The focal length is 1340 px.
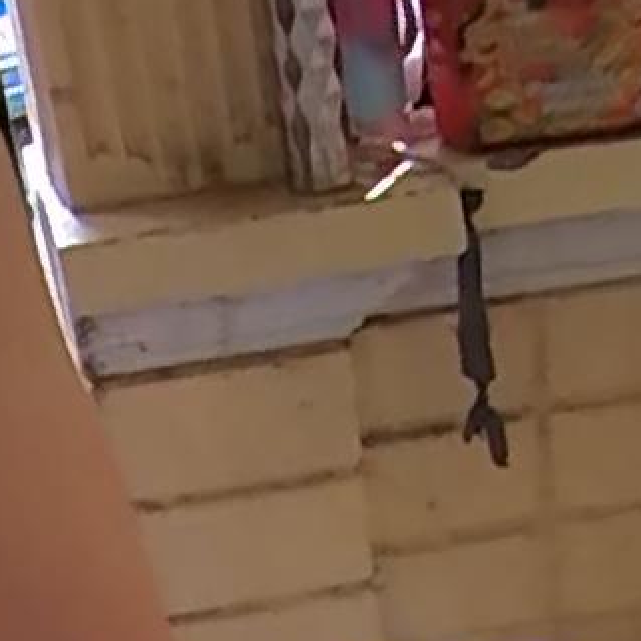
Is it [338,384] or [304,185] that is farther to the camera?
[338,384]

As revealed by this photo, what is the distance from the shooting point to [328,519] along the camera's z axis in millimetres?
1503

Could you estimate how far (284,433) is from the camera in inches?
59.54

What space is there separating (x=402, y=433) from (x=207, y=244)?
0.355m

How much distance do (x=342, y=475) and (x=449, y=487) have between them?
0.125 m

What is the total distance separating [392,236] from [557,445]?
1.541ft

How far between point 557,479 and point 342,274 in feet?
1.715

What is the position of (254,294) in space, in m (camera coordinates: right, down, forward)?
(-0.065, -0.025, 1.330)

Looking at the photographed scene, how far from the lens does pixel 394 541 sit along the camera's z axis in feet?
5.188

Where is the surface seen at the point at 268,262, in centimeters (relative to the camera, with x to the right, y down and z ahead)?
(-5.0, -5.6, 131.1)

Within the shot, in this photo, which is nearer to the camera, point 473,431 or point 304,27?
point 304,27

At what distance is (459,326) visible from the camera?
4.677 ft

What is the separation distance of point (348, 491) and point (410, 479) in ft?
0.279

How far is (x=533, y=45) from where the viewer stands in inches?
53.48

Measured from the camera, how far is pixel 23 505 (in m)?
0.306

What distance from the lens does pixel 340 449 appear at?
1.472 m

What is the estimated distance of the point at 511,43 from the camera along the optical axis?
1.354 meters

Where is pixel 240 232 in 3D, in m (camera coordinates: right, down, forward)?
(-0.078, -0.086, 1.326)

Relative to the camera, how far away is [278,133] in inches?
52.58

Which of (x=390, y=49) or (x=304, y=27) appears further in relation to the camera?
(x=390, y=49)

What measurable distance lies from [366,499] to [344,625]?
158 millimetres
